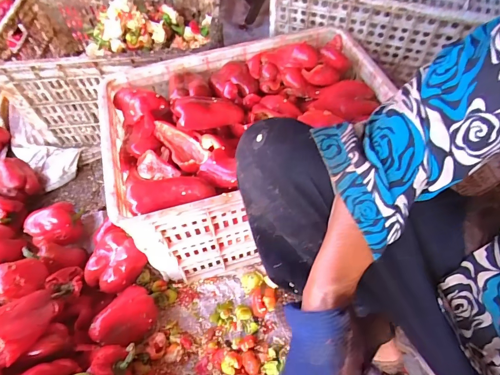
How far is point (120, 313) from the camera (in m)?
0.592
